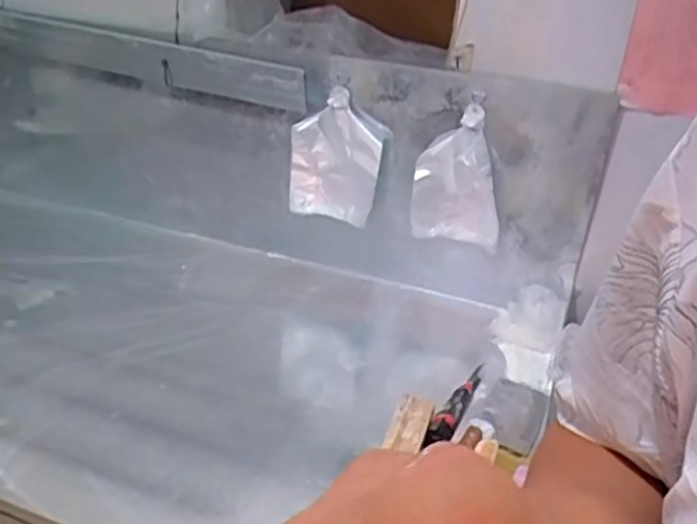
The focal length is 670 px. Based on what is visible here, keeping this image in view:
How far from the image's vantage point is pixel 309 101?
1476mm

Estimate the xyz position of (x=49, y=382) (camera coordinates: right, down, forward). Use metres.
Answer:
(-0.480, 0.193, 1.074)

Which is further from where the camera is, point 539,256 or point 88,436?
point 539,256

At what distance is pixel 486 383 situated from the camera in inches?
46.64

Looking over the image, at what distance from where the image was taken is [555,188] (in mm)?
1424

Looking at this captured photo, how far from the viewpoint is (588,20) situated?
51.05 inches

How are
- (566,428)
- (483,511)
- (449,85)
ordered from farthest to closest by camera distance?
(449,85)
(566,428)
(483,511)

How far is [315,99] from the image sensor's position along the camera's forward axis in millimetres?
1515

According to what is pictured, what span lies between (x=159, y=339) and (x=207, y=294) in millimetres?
208

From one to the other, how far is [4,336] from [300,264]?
660 millimetres

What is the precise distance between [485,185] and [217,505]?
2.669 ft

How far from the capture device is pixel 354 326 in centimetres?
141.2

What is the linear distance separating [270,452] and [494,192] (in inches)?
26.84

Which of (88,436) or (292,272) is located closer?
(88,436)

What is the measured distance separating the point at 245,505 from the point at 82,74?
128.0 cm

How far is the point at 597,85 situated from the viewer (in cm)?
136.7

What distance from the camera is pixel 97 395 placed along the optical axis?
1.057 m

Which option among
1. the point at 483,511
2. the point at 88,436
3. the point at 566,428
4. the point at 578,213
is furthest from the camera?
the point at 578,213

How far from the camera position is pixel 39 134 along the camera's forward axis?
6.176ft

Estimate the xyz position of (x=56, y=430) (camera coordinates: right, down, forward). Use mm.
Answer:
(-420, 242, 964)

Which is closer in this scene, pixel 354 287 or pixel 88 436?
pixel 88 436

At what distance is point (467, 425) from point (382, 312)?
45.4 cm

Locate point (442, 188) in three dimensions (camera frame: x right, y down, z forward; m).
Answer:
(0.194, -0.151, 1.387)
